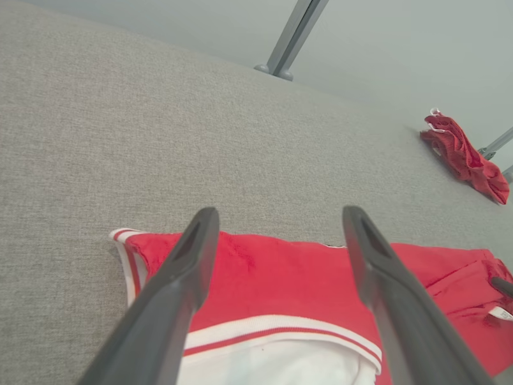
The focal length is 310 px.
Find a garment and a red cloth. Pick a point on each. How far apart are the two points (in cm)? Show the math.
Garment: at (288, 276), depth ≈ 22.4 cm
Red cloth: at (464, 158), depth ≈ 49.8 cm
Offset in the image plane ≈ 30.6 cm
Depth offset = 49.8 - 22.4 = 27.4 cm
Distance = √(offset in the image plane² + depth offset²) = √(30.6² + 27.4²) = 41.1 cm
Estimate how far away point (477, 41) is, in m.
0.837
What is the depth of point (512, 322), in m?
0.330
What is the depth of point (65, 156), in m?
0.215
